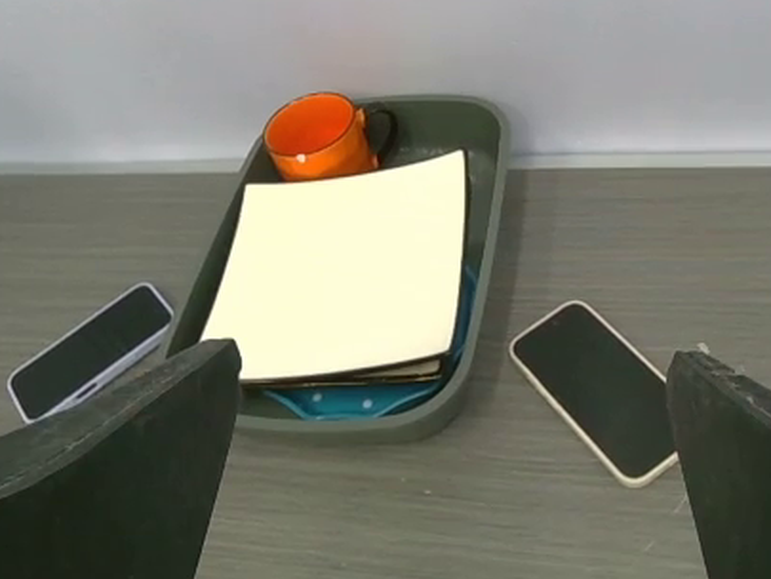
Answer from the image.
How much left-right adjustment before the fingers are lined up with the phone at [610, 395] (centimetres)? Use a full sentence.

The left-right offset of the phone at [610, 395] with respect to the end effector is 10.8 centimetres to the right.

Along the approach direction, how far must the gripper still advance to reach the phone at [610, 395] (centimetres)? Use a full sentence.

The axial distance from the jaws to the phone at [610, 395] is 19.9 centimetres.

